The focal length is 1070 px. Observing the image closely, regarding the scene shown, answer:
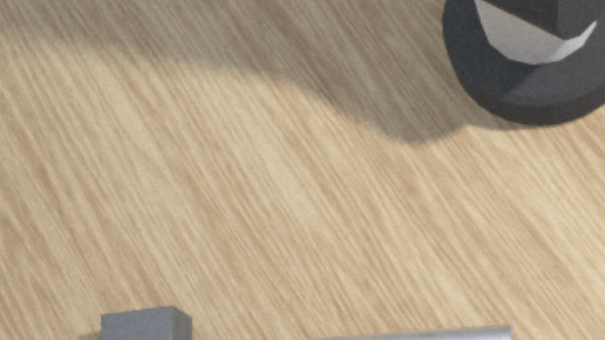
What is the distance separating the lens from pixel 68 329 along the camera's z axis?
649 mm

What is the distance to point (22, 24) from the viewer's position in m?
0.746

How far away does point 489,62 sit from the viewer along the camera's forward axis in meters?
0.594

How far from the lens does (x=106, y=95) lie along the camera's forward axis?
70.4 centimetres

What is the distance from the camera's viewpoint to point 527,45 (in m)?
0.566

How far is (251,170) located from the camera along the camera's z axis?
2.144 ft

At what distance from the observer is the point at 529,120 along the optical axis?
0.599m

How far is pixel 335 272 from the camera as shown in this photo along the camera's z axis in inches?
24.10
